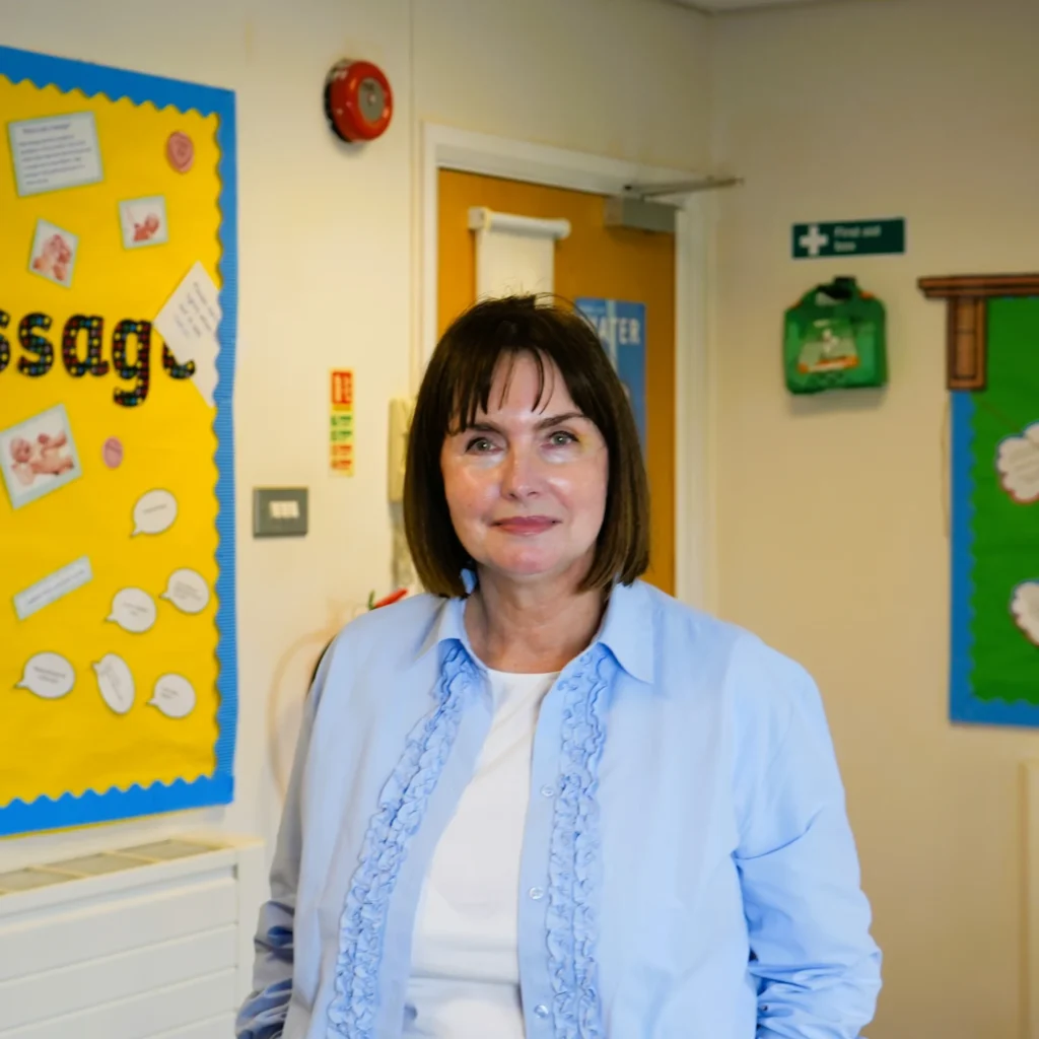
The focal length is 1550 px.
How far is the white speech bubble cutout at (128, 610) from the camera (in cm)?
241.2
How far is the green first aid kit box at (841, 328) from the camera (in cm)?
343.8
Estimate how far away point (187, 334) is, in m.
2.508
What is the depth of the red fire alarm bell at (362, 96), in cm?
273.0
